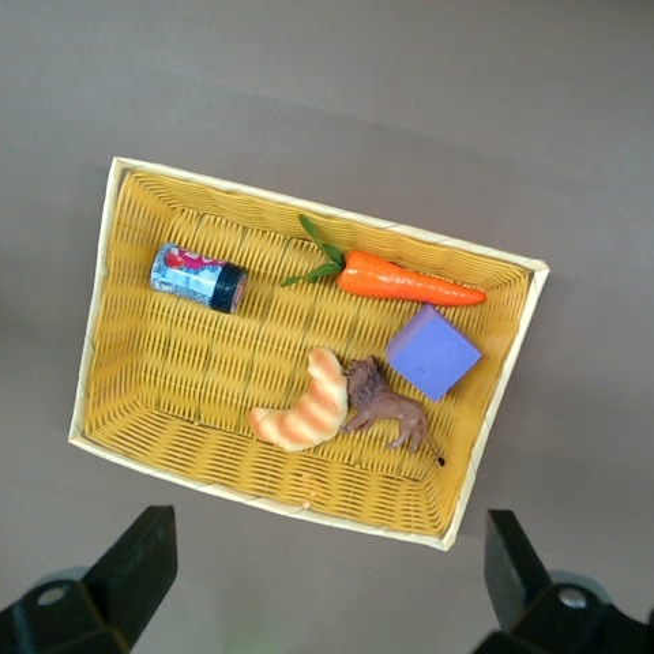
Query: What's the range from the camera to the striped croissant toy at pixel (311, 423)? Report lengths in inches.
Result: That's 20.3 in.
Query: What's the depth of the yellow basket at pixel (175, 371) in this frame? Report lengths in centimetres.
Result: Around 54.9 cm.
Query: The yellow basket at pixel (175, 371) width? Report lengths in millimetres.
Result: About 381 mm, judging by the image.
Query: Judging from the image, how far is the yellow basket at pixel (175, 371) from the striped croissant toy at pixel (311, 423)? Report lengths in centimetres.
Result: It comes to 15.7 cm.
